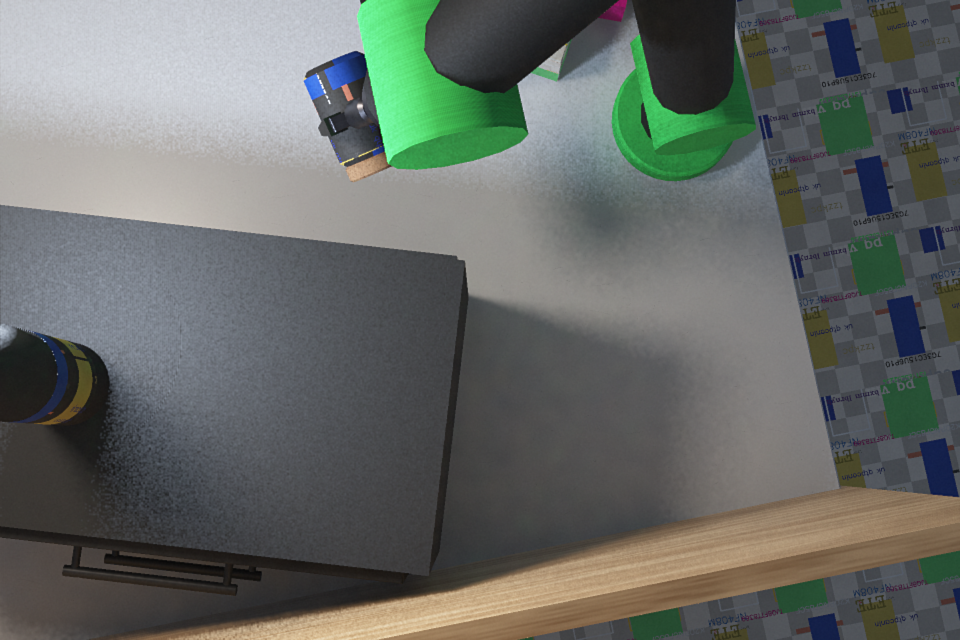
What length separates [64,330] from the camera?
123.5 centimetres

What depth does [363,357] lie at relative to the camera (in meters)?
1.232

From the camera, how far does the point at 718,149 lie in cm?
151.8

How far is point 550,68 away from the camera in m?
1.518

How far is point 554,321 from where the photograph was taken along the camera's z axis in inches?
60.44

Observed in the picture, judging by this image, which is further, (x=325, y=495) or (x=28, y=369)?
(x=325, y=495)

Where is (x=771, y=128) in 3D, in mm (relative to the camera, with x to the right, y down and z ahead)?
(504, -331, 2330)

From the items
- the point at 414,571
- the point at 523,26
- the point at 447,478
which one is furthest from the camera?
the point at 447,478

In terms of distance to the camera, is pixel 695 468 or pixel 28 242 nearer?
pixel 28 242

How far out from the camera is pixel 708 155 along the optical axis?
1.517m

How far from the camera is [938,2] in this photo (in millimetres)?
2350

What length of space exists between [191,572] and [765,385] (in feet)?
2.183

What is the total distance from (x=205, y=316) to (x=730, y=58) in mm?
535

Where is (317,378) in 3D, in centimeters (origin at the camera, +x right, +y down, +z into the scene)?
(-14.8, 5.3, 123.1)

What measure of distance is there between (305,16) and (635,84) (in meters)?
0.392

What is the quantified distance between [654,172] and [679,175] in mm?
28

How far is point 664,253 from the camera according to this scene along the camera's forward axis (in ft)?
5.060
